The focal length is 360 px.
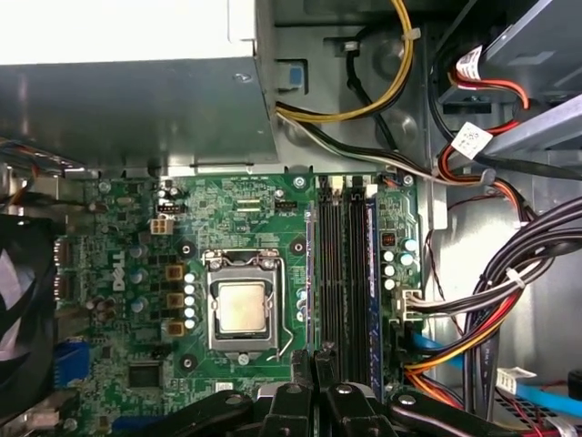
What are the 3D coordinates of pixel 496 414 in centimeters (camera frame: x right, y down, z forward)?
(11.6, 10.8, 20.1)

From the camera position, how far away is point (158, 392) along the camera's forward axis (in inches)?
9.34

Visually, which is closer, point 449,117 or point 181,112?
point 181,112

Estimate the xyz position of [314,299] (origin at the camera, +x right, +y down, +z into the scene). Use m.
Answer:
(0.016, 0.049, 0.233)

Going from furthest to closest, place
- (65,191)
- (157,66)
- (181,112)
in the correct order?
(65,191)
(181,112)
(157,66)

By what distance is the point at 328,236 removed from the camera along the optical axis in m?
0.24

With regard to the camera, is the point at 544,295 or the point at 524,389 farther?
the point at 544,295

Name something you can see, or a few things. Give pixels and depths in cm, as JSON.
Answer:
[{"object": "green motherboard", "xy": [137, 237], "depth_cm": 24.2}]

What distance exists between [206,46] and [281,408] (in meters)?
0.10

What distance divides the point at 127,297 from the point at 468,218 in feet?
0.79

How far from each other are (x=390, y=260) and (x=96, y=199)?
0.655ft

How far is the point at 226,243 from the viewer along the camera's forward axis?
241mm

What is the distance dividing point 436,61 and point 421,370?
0.20 metres

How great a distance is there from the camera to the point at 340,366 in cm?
23.1

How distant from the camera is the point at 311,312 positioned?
0.23m

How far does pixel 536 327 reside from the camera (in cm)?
25.3

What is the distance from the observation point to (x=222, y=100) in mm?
134

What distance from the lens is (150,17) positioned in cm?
10.2
